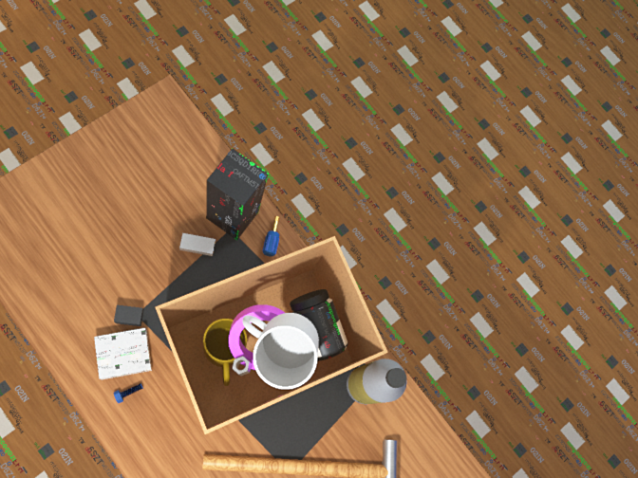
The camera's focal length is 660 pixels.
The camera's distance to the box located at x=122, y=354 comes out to 113.2 centimetres.
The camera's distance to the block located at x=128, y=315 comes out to 115.4 centimetres.
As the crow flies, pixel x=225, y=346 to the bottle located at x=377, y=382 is 29.8 centimetres.
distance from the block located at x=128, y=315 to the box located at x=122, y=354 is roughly 6.9 centimetres
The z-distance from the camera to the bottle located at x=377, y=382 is 104.8 centimetres.
